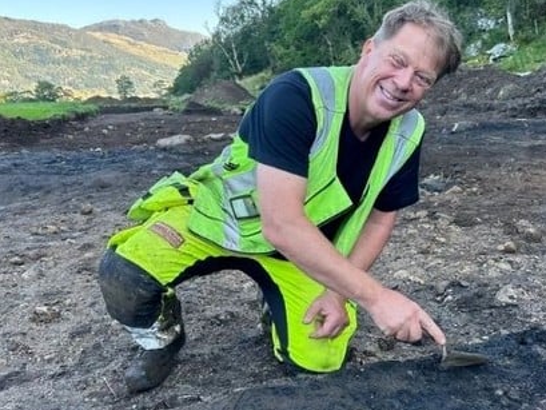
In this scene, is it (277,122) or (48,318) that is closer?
(277,122)

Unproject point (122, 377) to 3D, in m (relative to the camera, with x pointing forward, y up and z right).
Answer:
(1.53, -0.45, -0.40)

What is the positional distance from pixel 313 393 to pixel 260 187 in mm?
454

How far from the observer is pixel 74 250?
261cm

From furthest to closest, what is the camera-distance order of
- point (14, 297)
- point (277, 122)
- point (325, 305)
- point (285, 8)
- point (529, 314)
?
point (285, 8) → point (14, 297) → point (529, 314) → point (325, 305) → point (277, 122)

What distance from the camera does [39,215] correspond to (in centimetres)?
320

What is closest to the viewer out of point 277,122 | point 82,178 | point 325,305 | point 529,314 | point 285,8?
point 277,122

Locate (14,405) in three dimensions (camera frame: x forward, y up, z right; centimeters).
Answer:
(142, -50, -64)

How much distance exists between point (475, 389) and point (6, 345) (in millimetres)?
1325

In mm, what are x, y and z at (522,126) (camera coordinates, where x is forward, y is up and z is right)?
(4948, 659, 2086)

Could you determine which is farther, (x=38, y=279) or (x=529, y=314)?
(x=38, y=279)

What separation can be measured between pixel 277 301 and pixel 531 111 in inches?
185

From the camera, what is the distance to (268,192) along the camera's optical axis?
116cm

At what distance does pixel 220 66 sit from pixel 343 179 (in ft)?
28.3

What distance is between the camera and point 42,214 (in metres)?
3.23

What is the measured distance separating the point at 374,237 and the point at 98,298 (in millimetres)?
1074

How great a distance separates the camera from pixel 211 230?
4.74 ft

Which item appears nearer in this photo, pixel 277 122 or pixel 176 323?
pixel 277 122

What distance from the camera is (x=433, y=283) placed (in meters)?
2.07

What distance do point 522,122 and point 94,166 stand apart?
3678 mm

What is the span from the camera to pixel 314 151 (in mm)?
1205

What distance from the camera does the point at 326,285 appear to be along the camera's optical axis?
121cm

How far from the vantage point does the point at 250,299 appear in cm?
203
